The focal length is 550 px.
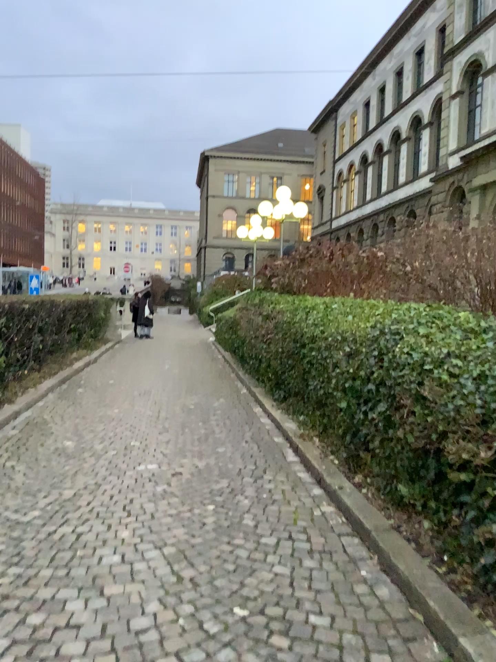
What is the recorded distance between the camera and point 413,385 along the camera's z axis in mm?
3506

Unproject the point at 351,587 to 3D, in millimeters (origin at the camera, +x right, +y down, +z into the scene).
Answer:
(517, 1304, 2711)

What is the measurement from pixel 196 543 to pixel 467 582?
144cm

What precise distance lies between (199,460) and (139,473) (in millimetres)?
549

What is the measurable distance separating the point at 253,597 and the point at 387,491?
1.32m

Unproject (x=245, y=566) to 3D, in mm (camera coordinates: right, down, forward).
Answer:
(-8, 1277, 2881)

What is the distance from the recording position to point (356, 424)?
14.1ft

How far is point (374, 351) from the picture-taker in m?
4.38

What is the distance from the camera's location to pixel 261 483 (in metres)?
4.14

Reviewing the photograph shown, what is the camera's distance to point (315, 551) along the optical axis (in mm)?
3072

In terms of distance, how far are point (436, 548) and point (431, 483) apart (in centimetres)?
37

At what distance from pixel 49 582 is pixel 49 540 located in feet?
1.60

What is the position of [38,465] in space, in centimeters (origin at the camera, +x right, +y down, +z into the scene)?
(-175, 119, 459)

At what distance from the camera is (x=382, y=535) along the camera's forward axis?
3.16 metres

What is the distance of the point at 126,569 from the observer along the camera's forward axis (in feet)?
9.28

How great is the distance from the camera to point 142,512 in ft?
11.7

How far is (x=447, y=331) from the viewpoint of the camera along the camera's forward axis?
377 cm
